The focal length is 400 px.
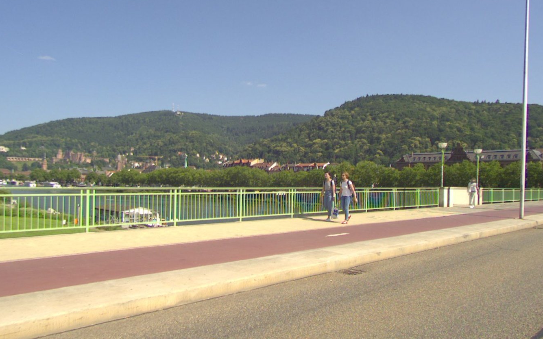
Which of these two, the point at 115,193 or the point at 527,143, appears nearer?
the point at 115,193

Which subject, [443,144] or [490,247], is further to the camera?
[443,144]

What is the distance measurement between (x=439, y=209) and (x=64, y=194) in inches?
699

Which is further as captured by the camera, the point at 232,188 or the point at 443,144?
the point at 443,144

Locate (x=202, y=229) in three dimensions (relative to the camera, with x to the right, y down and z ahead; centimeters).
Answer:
(-180, 151, 1037)

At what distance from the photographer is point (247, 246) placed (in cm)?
812

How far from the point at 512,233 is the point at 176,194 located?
34.9ft

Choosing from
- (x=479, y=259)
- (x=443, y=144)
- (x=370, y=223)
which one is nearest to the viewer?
(x=479, y=259)

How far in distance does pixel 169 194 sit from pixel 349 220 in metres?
6.22

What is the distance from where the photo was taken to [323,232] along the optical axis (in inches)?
416

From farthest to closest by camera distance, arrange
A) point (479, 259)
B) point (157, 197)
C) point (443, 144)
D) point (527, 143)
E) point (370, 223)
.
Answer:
point (443, 144), point (527, 143), point (370, 223), point (157, 197), point (479, 259)

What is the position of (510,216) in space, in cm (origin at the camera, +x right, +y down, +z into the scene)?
(995, 192, 1793)

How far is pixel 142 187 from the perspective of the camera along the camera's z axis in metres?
10.2

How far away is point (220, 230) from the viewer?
33.6 ft

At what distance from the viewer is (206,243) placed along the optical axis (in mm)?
8236

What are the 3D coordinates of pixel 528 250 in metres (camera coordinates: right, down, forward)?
(5.96, 1.83, 10.01)

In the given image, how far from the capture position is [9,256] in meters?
6.26

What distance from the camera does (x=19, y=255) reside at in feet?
20.7

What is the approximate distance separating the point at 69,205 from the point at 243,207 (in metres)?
5.34

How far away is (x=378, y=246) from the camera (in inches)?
349

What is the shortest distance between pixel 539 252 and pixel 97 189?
10260mm

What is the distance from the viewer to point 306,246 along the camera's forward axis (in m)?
8.38

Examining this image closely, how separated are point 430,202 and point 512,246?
11827 millimetres
